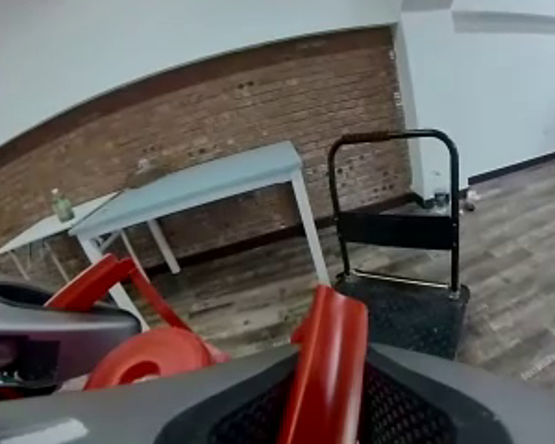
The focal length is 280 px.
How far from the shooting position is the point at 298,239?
212.4 centimetres

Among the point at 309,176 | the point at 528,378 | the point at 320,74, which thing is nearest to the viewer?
the point at 528,378

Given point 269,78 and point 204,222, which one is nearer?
point 269,78

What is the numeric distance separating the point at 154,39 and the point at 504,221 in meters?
2.553

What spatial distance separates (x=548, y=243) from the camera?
1116mm

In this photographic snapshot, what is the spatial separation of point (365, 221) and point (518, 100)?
2179mm

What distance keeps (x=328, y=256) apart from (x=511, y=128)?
2.026 metres

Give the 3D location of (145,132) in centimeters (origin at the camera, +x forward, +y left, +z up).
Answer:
(186.0, 93.4, 60.7)

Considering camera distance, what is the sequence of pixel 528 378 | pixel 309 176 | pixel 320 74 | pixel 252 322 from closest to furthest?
pixel 528 378 → pixel 252 322 → pixel 320 74 → pixel 309 176

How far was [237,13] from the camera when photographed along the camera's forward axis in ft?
4.902

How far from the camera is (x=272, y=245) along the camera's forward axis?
2.162 metres

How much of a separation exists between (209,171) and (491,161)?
2295mm

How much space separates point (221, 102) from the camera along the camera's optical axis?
1.807 m

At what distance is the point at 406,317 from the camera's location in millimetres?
938

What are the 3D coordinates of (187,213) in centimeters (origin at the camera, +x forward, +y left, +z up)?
(208.8, 67.0, 5.9)

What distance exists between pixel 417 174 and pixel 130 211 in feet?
6.165

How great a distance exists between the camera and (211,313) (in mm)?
1626

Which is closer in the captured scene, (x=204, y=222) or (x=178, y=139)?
(x=178, y=139)

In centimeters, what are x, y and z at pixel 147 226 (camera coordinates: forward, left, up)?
(210.6, 99.8, -3.9)

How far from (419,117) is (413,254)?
0.955m

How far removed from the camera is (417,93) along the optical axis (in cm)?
160.6

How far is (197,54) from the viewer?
1.586m

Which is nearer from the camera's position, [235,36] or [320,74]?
[235,36]
